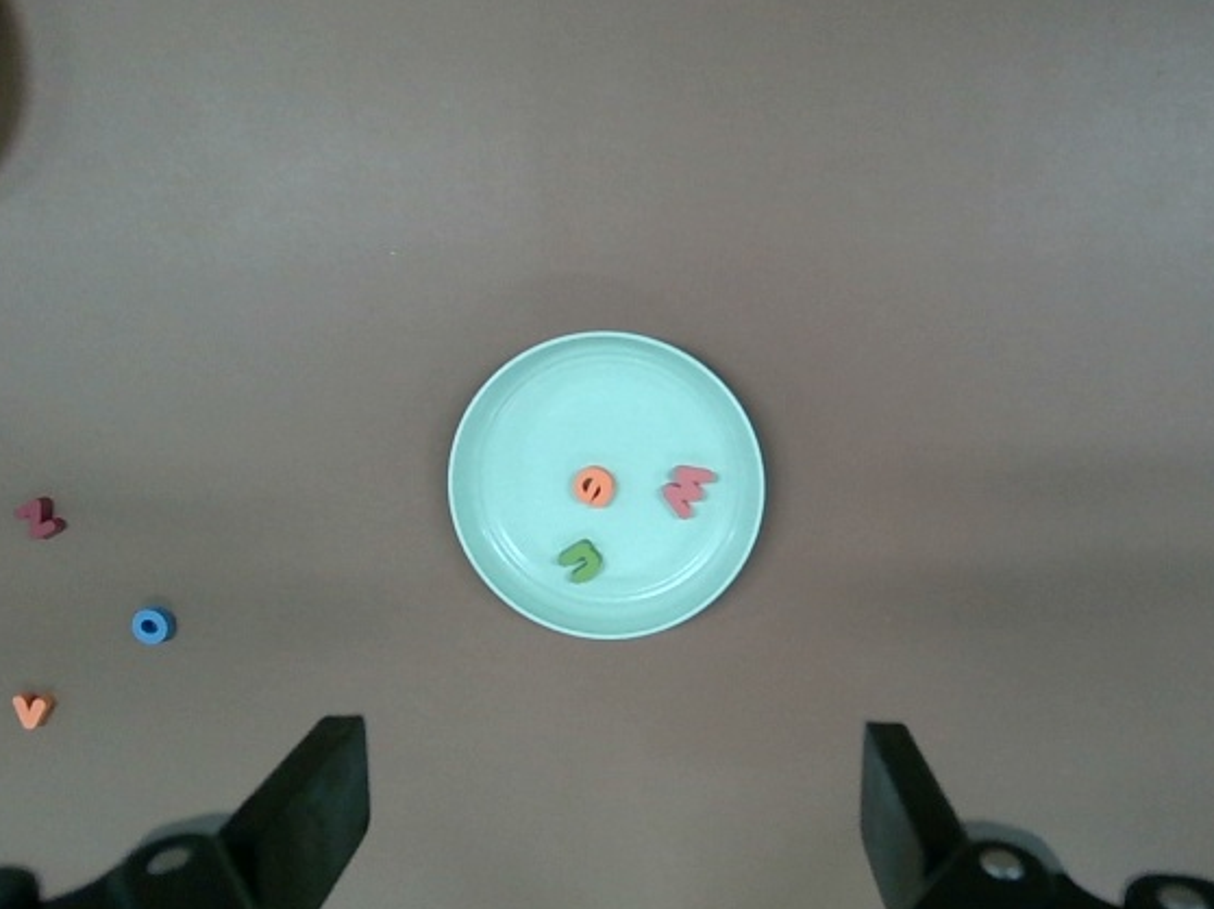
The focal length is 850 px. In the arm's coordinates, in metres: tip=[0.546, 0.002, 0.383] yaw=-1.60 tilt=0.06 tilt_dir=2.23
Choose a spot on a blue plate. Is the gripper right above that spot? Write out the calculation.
Blue plate: at (621, 403)
Where the gripper would land: (680, 438)
Offset right in the picture ≈ -0.038 m
Offset up in the picture ≈ 0.023 m
Picture right, in the arm's axes = (cos(yaw), sin(yaw)) = (cos(-1.60), sin(-1.60)) = (-0.029, -1.000)
Picture up, in the arm's axes = (-sin(yaw), cos(yaw)) = (1.000, -0.029)
Move = offset right × picture right + offset up × picture up = -0.038 × (-0.029, -1.000) + 0.023 × (1.000, -0.029) = (0.024, 0.037) m
Goal = tip + move = (0.546, 0.002) + (0.024, 0.037) = (0.570, 0.039) m
Distance to move = √(0.024² + 0.037²) = 0.044 m
Lined up (within 0.02 m)? 0.044 ≥ 0.02, so no
